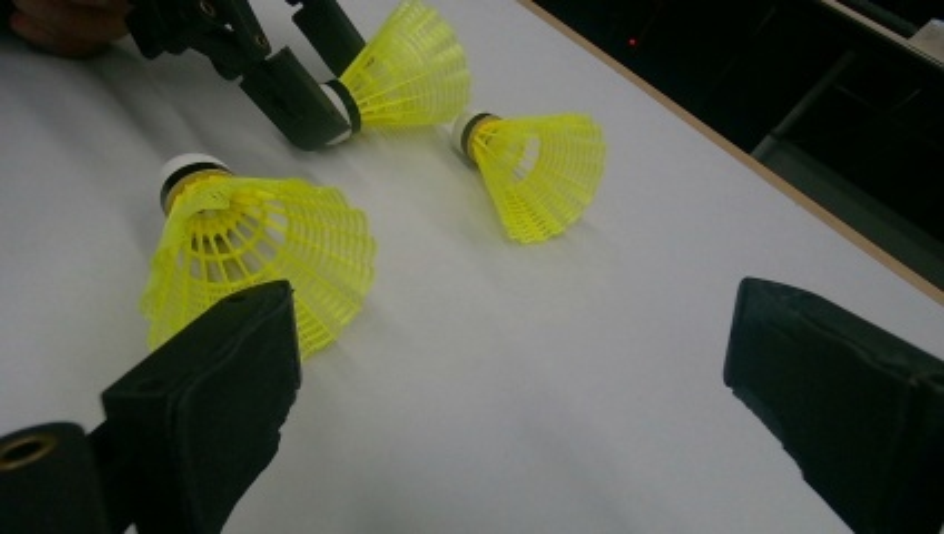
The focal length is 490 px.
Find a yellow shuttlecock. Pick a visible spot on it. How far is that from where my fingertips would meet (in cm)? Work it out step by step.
Where the fingertips would meet: at (509, 295), depth ≈ 11.2 cm
Yellow shuttlecock: at (257, 230), depth ≈ 17.2 cm
Forward = object depth − fingertip depth = 17.2 − 11.2 = 6.0 cm
Right of the fingertips ≈ -8.5 cm
Down from the fingertips ≈ -2.0 cm
Total distance = √(forward² + right² + down²) = √(6.0² + (-8.5)² + (-2.0)²) = 10.6 cm
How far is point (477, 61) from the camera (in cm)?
36.9
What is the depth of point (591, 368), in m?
0.198
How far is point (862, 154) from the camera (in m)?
1.402
